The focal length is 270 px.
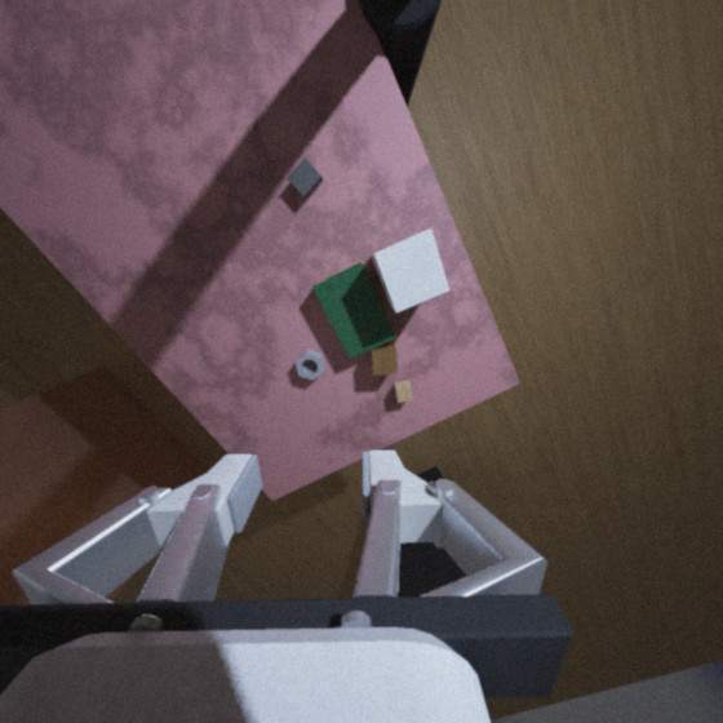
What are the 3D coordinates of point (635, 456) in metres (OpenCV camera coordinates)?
(1.653, 0.572, 1.650)

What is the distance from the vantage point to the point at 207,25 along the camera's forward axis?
0.292 metres

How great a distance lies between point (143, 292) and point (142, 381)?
137.6 centimetres

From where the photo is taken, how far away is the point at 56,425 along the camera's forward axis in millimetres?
1126

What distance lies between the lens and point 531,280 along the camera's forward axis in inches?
50.54

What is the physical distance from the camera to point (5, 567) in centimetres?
85.0

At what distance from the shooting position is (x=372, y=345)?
0.389 metres

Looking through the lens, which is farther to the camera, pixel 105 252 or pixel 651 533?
pixel 651 533

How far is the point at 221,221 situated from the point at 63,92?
0.203 meters

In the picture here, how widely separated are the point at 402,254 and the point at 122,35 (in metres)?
0.382

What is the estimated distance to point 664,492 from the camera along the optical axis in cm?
175.3

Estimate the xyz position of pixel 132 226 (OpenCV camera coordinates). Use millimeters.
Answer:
(-301, -177, 360)

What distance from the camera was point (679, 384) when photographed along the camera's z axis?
4.856ft

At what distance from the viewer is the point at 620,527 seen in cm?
186.1

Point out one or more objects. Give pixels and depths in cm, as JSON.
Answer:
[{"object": "box", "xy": [411, 271], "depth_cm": 30.8}, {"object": "sponge", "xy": [354, 310], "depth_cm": 37.2}, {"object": "cube", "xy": [385, 359], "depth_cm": 39.1}, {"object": "block", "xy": [403, 391], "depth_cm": 42.2}, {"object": "nut", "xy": [306, 369], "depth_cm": 42.5}]

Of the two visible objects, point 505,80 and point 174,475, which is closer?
point 505,80

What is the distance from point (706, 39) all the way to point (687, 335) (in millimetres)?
1173

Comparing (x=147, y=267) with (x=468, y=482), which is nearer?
(x=147, y=267)
